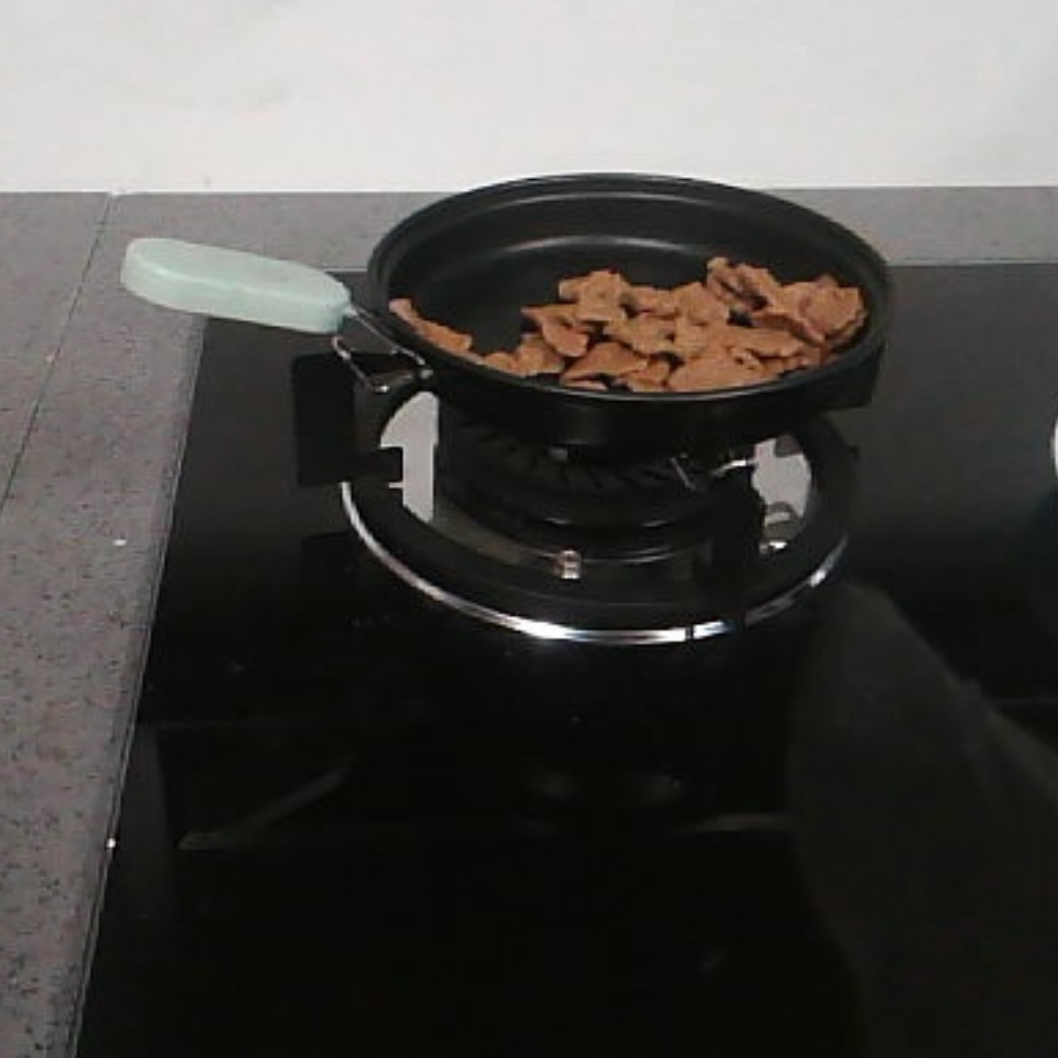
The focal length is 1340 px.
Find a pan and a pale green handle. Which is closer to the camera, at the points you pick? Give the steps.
Pan: at (486, 253), depth ≈ 48.4 cm
Pale green handle: at (206, 280), depth ≈ 36.1 cm
Comparison: 36.1 < 48.4
Closer to the camera: pale green handle
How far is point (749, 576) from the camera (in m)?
0.42
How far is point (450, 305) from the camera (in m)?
0.46
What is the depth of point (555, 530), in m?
0.43
